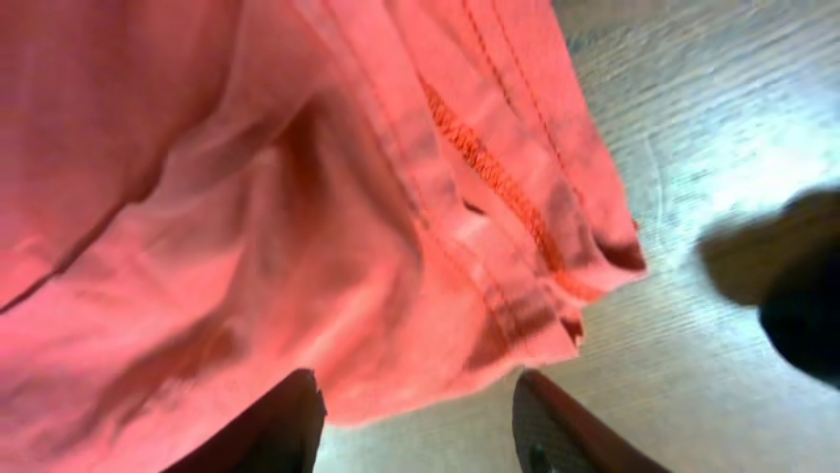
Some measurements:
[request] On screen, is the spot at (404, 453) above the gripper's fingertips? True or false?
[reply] False.
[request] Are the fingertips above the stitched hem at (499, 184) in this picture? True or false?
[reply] False.
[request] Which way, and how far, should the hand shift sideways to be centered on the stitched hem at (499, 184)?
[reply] 0.024 meters right, roughly.
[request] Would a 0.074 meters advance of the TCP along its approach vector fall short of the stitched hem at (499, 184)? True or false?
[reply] false
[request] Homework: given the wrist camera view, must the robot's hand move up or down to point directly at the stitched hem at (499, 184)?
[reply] The answer is up.
